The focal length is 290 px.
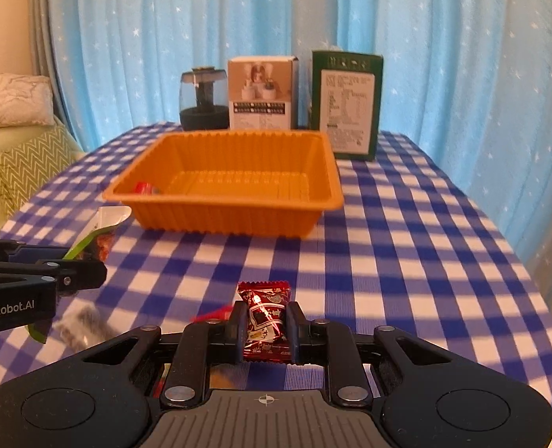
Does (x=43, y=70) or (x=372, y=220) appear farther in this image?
(x=43, y=70)

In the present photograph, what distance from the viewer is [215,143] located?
459 mm

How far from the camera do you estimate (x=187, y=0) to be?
74.3cm

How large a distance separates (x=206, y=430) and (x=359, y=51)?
2.999 ft

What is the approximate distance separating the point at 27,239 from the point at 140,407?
44.7 centimetres

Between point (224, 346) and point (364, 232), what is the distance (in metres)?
0.30

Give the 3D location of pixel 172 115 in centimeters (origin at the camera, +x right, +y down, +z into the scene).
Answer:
(-39.1, -42.2, 103.1)

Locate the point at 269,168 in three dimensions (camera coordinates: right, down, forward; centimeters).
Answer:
(-1.0, -8.9, 47.0)

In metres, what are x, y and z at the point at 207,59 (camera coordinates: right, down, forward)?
(-0.217, -0.544, 0.842)

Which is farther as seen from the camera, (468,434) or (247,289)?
(247,289)

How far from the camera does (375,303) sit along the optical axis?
259 millimetres

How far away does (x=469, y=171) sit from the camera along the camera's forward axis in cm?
74.4

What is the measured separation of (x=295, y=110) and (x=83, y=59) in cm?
112.6

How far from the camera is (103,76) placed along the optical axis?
1.04m

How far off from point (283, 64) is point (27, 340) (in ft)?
1.97

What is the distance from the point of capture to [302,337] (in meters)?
0.09

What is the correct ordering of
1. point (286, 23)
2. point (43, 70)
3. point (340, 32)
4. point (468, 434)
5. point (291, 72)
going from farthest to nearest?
1. point (43, 70)
2. point (286, 23)
3. point (340, 32)
4. point (291, 72)
5. point (468, 434)

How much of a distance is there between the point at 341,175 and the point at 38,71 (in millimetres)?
1756

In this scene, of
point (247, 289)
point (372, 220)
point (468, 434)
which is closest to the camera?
point (468, 434)

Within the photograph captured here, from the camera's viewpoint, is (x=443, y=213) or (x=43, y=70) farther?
(x=43, y=70)

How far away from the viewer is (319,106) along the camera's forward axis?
489 mm

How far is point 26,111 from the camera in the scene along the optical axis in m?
0.93

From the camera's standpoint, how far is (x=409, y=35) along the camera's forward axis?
0.59m
